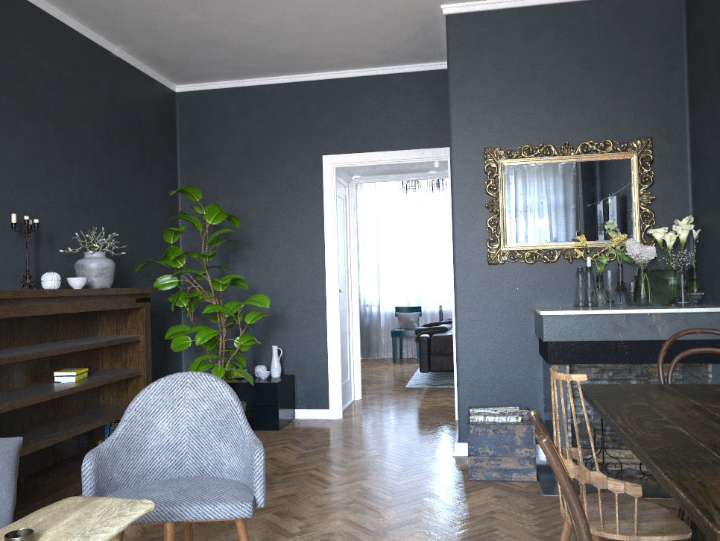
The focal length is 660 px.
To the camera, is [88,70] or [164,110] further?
[164,110]

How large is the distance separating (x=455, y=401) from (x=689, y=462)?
407 cm

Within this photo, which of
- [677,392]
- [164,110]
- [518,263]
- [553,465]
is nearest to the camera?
[553,465]

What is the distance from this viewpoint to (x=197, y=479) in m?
2.54

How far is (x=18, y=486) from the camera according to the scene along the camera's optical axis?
11.9ft

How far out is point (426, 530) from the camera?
3.07 m

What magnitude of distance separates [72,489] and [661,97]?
13.9 feet

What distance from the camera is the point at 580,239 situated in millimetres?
4168

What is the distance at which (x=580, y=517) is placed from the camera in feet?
4.74

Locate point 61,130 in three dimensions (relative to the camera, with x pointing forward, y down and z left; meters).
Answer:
(4.34, -0.92, 1.96)

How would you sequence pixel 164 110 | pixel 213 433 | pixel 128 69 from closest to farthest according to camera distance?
pixel 213 433
pixel 128 69
pixel 164 110

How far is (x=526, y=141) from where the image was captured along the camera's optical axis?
4351 mm

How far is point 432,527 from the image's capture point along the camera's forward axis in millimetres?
3104

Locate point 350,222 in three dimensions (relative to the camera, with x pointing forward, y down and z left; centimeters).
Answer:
(664, -48, 9)

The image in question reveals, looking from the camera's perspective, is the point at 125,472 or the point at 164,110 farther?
the point at 164,110

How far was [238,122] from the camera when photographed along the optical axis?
591cm

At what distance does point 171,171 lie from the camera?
232 inches

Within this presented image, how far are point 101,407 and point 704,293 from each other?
392 centimetres

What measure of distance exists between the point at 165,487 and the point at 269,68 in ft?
13.2

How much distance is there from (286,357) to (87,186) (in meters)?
2.20

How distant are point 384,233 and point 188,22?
19.5 feet

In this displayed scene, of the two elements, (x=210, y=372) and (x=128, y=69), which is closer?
(x=128, y=69)

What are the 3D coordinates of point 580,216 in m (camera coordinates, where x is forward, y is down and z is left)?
(4.26, -0.35, -1.42)
